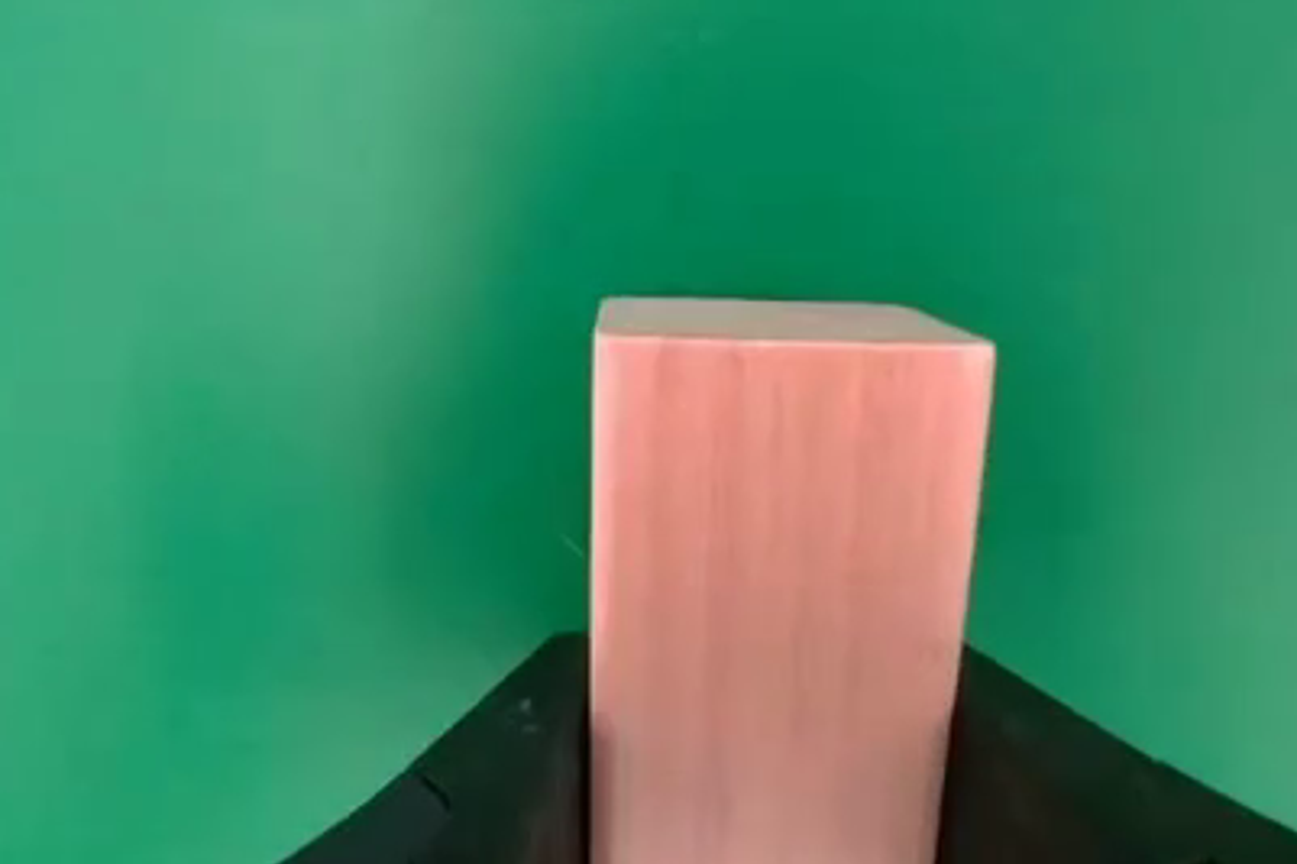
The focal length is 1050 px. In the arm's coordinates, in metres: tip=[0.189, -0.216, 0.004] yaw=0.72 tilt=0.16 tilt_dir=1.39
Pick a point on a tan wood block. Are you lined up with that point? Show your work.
Tan wood block: pixel (781, 655)
Spot straight below the gripper: (739, 688)
Offset right in the picture: about -0.003 m
Offset up in the picture: about 0.015 m
Picture right, in the arm's axes = (cos(yaw), sin(yaw)) = (cos(0.72), sin(0.72)) = (0.752, 0.659)
Picture up, in the arm's axes = (-sin(yaw), cos(yaw)) = (-0.659, 0.752)
Move = offset right * picture right + offset up * picture up = -0.003 * (0.752, 0.659) + 0.015 * (-0.659, 0.752) = (-0.012, 0.009) m
Goal = tip + move = (0.189, -0.216) + (-0.012, 0.009) = (0.177, -0.207) m
Length of the move = sqrt((-0.012)^2 + 0.009^2) = 0.015 m
Lined up (within 0.02 m)? 0.015 < 0.02, so yes
